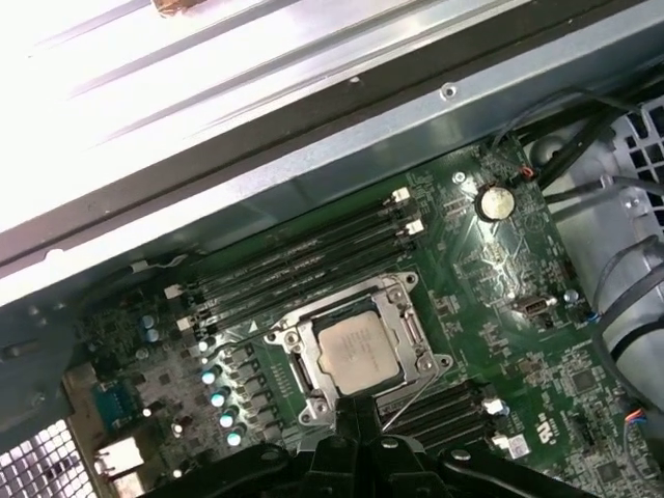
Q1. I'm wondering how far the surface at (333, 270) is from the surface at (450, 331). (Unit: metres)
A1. ~0.082 metres

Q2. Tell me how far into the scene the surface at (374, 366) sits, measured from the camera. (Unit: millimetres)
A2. ~248 millimetres

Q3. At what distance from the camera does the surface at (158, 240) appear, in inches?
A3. ~4.6 inches

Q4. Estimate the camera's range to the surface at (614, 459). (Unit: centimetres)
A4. ~25.2 centimetres

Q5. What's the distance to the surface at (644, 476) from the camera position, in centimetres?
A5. ~25.1 centimetres

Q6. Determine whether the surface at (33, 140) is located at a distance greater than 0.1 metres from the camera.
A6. yes

